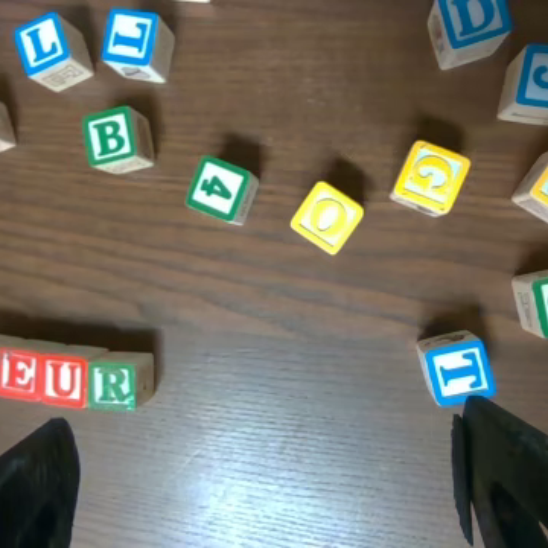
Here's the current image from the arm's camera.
Would lining up on the blue-lettered cube seen at (x=139, y=43) mean heading right? (yes/no)
=> No
What is the vertical displacement of the blue-lettered cube seen at (x=139, y=43) from the gripper axis in the end effector's frame, in metres?
=> 0.073 up
The yellow cube seen at (x=328, y=218) — how far ahead of the fingertips along the approach axis, in metres? Digits only.
=> 0.180
Looking down the gripper's axis, how far ahead of the tips is the blue-lettered cube seen at (x=139, y=43), in metres? Digits only.
=> 0.234
Compute the lateral displacement of the yellow cube seen at (x=328, y=218) from the center of the fingertips. Measure in metres.
=> 0.038 to the right
